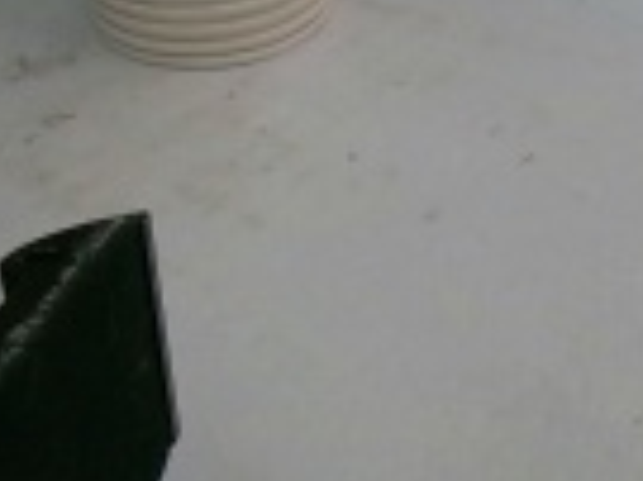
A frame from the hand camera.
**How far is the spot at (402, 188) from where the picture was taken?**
around 25.5 centimeters

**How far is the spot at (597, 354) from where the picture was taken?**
around 20.6 centimeters

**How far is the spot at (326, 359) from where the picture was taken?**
around 21.4 centimeters

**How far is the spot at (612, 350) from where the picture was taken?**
around 20.6 centimeters

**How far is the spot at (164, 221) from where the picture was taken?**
around 25.5 centimeters

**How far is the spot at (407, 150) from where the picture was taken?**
around 26.6 centimeters

